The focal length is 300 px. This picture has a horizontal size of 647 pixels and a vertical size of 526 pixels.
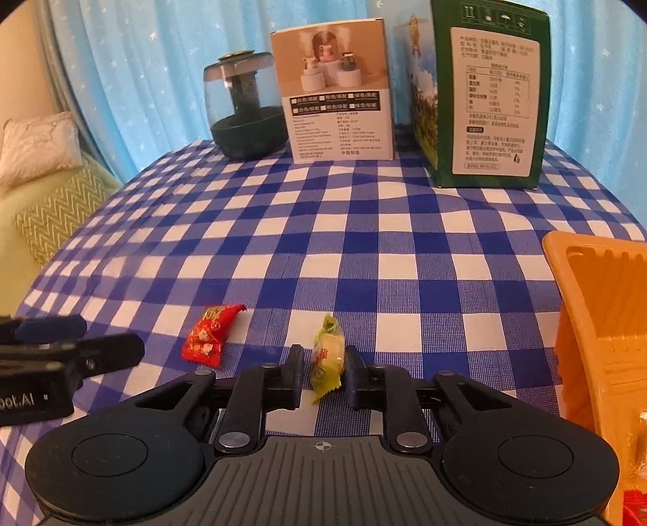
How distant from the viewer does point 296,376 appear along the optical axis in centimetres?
9.4

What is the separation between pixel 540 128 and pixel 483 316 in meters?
0.22

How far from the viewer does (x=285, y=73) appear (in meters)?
0.30

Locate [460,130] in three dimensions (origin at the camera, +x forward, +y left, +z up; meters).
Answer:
(0.242, -0.133, 0.143)

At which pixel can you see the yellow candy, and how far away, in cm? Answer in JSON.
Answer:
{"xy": [328, 356], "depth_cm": 12.3}

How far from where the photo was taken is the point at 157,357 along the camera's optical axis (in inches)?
7.49

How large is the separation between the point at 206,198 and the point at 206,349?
233mm

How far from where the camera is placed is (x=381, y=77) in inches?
11.20

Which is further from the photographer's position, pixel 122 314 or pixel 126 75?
pixel 126 75

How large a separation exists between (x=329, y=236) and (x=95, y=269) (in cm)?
27.1

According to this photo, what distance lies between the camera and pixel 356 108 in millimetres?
319

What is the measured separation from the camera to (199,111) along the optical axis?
742mm

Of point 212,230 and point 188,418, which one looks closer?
point 188,418

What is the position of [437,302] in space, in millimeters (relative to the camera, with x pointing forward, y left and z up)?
(190, -77, -15)

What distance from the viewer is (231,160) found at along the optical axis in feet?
1.43

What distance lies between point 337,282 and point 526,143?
9.61 inches

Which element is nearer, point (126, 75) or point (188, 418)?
point (188, 418)

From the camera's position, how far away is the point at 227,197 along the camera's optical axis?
340mm
